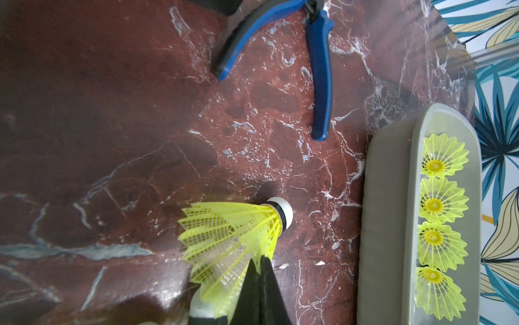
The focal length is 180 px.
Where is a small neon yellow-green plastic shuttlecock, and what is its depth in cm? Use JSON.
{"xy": [444, 200], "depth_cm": 27.9}
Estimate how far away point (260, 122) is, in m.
0.154
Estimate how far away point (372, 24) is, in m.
0.244
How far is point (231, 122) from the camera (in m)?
0.141
